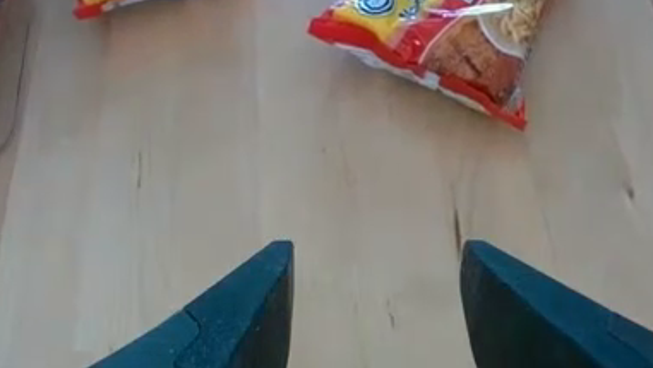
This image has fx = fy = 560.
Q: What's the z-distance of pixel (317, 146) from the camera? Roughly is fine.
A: Pixel (317, 146) appears at a camera distance of 12 inches.
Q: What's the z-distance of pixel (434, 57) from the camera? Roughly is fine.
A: Pixel (434, 57) appears at a camera distance of 11 inches.
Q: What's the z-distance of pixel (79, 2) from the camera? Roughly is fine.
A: Pixel (79, 2) appears at a camera distance of 13 inches.
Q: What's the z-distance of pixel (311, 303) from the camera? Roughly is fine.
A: Pixel (311, 303) appears at a camera distance of 11 inches.
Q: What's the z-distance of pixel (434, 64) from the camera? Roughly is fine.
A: Pixel (434, 64) appears at a camera distance of 11 inches.
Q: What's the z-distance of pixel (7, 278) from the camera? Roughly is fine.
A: Pixel (7, 278) appears at a camera distance of 11 inches.
